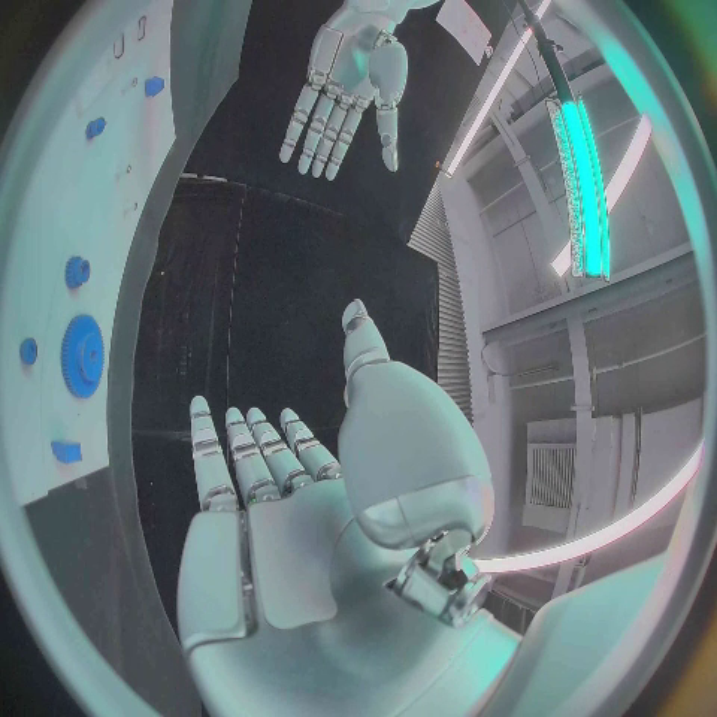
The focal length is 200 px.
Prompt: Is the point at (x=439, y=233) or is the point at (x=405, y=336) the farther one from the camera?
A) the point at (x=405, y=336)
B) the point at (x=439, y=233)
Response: B)

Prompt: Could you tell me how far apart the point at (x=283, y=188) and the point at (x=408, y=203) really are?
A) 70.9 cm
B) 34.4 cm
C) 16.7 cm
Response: A)

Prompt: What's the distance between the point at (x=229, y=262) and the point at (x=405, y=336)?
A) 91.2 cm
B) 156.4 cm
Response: A)

